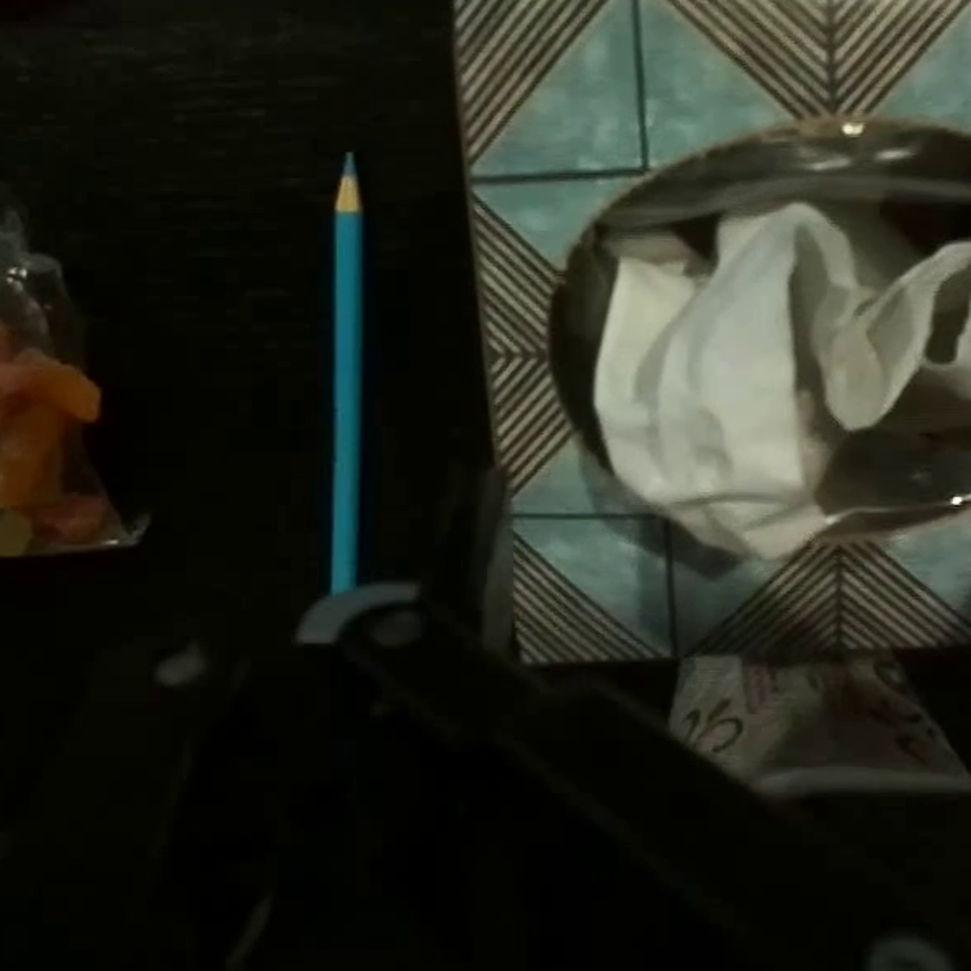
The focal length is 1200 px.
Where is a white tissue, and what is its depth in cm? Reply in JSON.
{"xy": [783, 349], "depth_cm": 15.4}
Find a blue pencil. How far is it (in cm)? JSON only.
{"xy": [349, 259], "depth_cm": 31.6}
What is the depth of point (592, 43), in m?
0.174
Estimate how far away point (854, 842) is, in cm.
8.5
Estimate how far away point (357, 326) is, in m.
0.323
